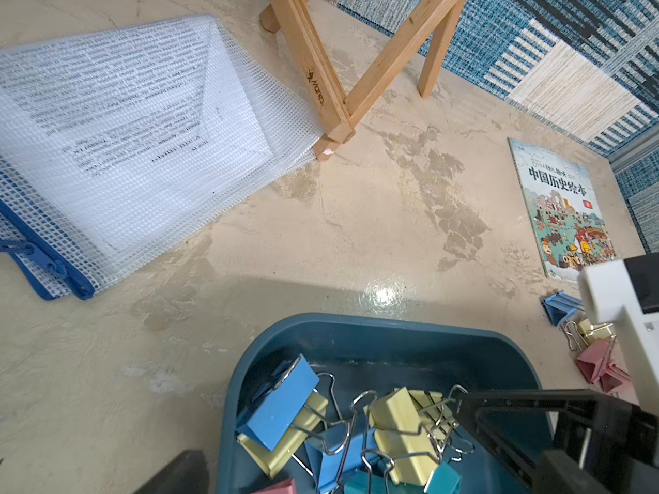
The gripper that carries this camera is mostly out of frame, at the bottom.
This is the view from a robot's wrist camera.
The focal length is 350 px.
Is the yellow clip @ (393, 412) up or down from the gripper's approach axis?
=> down
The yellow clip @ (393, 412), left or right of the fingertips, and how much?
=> 1.2 cm right
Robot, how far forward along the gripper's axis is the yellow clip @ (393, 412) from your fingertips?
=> 10.5 cm
